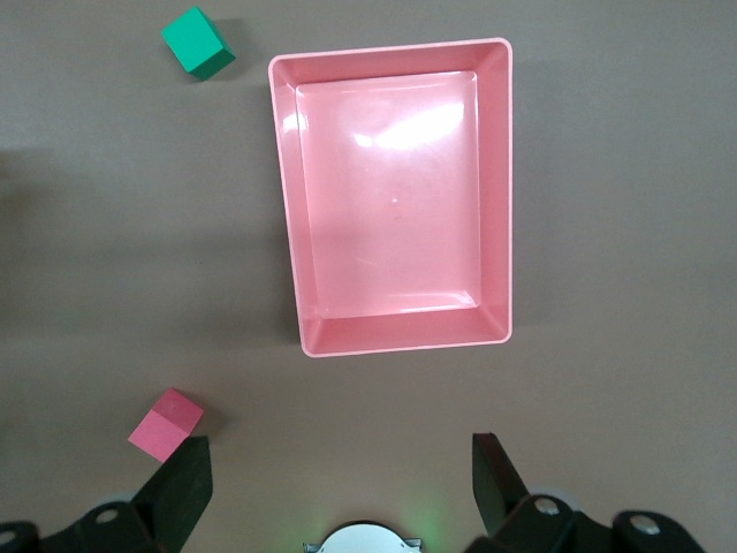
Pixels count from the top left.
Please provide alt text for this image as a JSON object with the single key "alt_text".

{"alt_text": "Overhead view of a pink tray, a green block and a pink block on a grey surface, with black gripper fingers at the bottom."}

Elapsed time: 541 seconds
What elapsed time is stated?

The stated elapsed time is 541 seconds.

Depth of the spot at pixel (411, 365) from the viewer in centimeters?

~62.0 centimeters

For this image, determine the depth of the spot at pixel (708, 48). Measure in centimeters.

~51.9 centimeters

From the camera, how far is the pink tray seen at (392, 341) in centimeters?

~52.5 centimeters

Work out how far the spot at pixel (309, 90) is from the camera's viewpoint. Measure in centimeters.

~52.9 centimeters

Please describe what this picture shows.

The picture shows an empty pink rectangular tray on a grey surface, with a green cube and a pink cube nearby and the black fingers of a gripper at the lower edge.

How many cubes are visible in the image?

There are two cubes visible in the image.

